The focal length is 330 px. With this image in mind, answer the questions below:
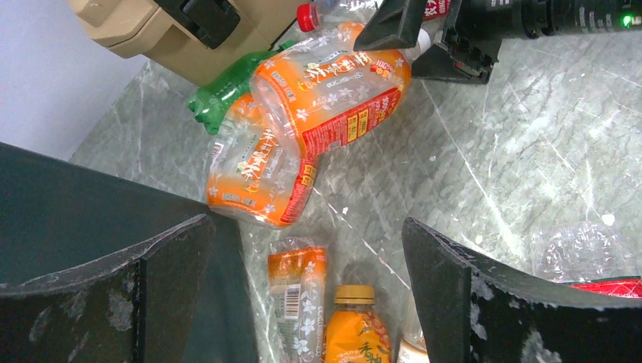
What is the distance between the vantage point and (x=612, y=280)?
23.7 centimetres

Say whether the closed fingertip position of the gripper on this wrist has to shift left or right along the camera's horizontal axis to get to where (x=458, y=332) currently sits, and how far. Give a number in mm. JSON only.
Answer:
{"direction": "right", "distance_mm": 44}

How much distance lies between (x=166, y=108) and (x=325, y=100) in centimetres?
34.0

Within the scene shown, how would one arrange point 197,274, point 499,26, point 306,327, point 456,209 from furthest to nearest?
1. point 456,209
2. point 306,327
3. point 499,26
4. point 197,274

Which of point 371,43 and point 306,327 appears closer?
point 371,43

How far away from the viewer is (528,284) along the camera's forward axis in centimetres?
7.3

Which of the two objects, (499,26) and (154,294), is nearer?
(154,294)

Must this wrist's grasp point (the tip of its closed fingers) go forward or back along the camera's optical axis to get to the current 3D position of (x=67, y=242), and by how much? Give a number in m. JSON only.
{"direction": "forward", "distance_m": 0.061}

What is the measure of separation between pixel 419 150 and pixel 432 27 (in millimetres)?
151

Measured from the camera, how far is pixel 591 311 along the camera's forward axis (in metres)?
0.046

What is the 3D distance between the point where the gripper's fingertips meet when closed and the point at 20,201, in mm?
179

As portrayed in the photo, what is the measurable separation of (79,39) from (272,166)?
385 mm

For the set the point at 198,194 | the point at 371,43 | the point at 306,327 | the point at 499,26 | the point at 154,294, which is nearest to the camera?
the point at 154,294

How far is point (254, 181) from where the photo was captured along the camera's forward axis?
0.359m

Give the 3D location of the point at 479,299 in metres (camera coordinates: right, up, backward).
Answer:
(0.038, -0.028, -0.078)

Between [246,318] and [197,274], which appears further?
[246,318]

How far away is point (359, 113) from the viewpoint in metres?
0.309

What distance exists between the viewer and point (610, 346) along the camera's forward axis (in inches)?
1.86

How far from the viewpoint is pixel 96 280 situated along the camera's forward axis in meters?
0.074

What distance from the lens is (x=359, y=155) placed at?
0.384 metres

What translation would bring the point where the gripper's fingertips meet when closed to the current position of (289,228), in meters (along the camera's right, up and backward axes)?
(-0.031, -0.037, -0.250)

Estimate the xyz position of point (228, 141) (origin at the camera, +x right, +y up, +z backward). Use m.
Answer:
(-0.107, 0.049, -0.380)

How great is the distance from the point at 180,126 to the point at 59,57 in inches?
8.11

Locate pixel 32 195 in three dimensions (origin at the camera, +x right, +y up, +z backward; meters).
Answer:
(-0.179, -0.007, -0.201)

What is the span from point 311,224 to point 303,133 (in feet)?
0.432

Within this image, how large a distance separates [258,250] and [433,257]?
1.071 ft

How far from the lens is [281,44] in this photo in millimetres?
416
